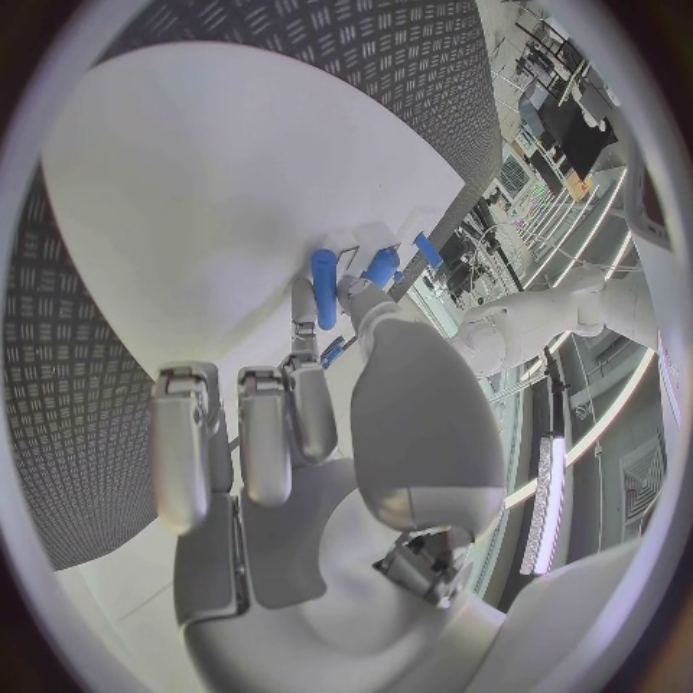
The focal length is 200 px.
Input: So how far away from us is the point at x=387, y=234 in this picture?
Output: Around 5.7 in.
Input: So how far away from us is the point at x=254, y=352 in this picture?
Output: Around 5.9 in.
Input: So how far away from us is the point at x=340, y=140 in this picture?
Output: Around 2.5 in.
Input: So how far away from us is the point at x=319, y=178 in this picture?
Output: Around 2.9 in.
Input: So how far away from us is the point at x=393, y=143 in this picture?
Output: Around 3.3 in.
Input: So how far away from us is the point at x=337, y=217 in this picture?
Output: Around 4.0 in.
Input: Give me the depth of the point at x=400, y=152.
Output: 3.7 in.
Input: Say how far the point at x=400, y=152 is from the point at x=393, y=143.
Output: Looks like 0.5 in.
